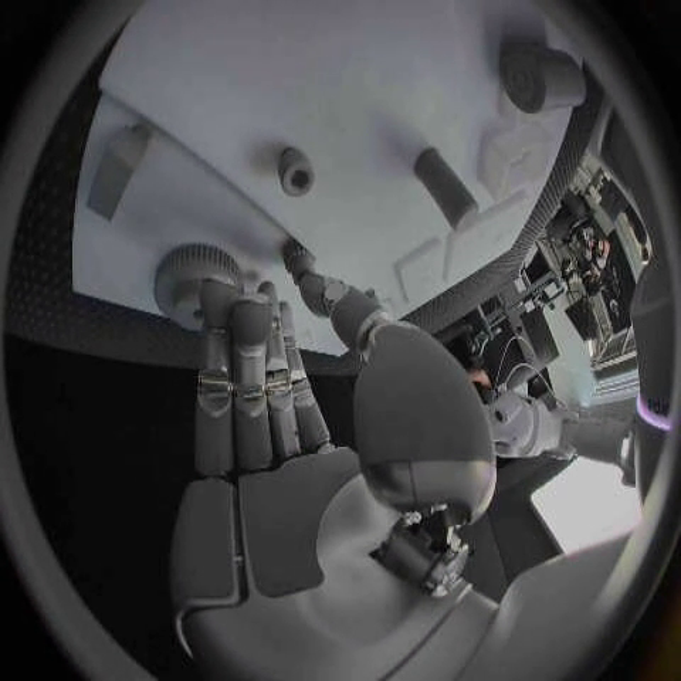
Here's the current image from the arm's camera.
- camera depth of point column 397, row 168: 8.1 centimetres
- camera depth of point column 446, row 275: 23.5 centimetres
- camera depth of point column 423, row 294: 26.3 centimetres
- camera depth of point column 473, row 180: 10.8 centimetres
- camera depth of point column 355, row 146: 6.6 centimetres
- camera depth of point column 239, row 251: 10.4 centimetres
